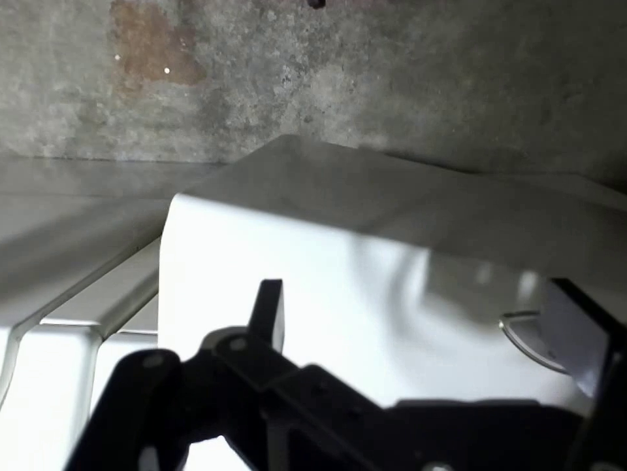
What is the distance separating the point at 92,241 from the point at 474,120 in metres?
0.833

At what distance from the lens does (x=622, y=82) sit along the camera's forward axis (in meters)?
1.010

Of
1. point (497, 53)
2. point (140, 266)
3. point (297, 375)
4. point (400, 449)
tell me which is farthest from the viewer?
point (497, 53)

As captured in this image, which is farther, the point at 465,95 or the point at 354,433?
the point at 465,95

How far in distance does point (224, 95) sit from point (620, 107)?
0.875 m

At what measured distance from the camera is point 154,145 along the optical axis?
1.165 m

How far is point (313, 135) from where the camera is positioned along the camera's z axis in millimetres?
1114

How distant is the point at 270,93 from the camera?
1.098 metres

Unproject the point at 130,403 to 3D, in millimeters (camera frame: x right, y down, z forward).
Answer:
(-36, 33, 95)

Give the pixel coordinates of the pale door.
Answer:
[321, 326]

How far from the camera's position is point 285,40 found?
3.483ft

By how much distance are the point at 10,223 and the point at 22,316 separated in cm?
31.8

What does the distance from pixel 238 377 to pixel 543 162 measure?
1.128m

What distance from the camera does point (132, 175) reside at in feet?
3.319

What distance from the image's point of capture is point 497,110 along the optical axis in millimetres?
1055

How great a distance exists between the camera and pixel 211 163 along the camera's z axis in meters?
1.155

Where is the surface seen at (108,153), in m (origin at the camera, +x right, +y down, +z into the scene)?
(-0.502, -0.200, 1.185)

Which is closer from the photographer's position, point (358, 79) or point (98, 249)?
point (98, 249)
